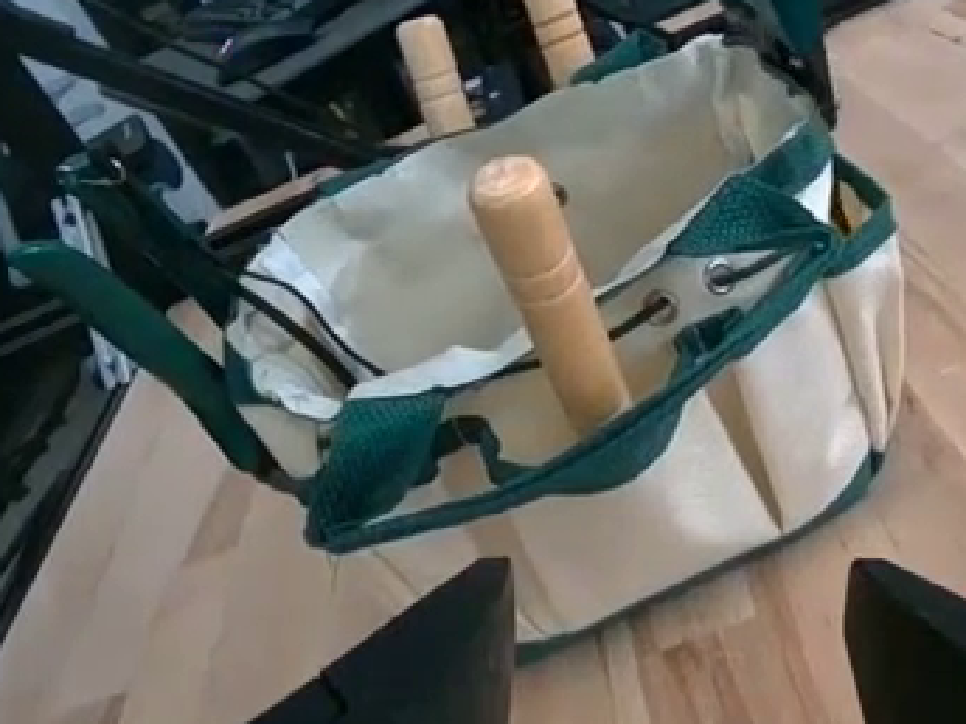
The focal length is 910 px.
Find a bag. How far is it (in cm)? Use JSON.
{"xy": [622, 405], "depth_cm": 22.3}
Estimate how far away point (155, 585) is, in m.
0.447
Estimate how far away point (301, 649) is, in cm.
37.4
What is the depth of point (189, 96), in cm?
65.9
